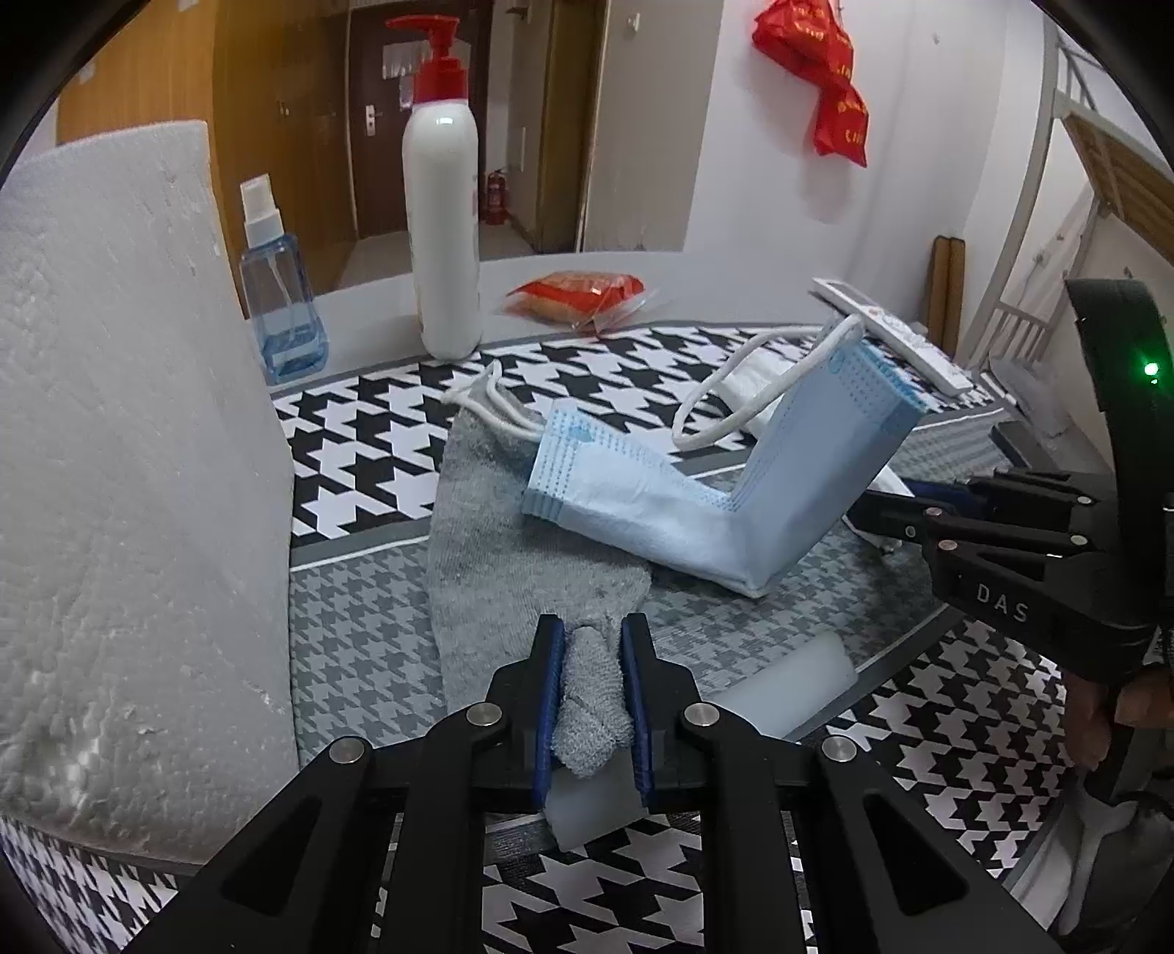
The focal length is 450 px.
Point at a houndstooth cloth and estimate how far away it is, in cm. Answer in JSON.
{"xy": [367, 441], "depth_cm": 19.3}
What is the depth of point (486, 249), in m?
2.506
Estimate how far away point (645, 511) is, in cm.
14.3
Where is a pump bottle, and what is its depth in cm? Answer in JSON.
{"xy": [441, 221], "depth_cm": 17.5}
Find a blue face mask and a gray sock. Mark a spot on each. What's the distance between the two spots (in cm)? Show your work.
Blue face mask: at (705, 500), depth ~ 15.8 cm
Gray sock: at (514, 544), depth ~ 14.1 cm
Difference across the image ~ 6.6 cm
Depth difference = 15.8 - 14.1 = 1.7 cm
Distance = sqrt(difference across the image**2 + depth difference**2) = sqrt(6.6**2 + 1.7**2) = 6.8 cm
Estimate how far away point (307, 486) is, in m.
0.173
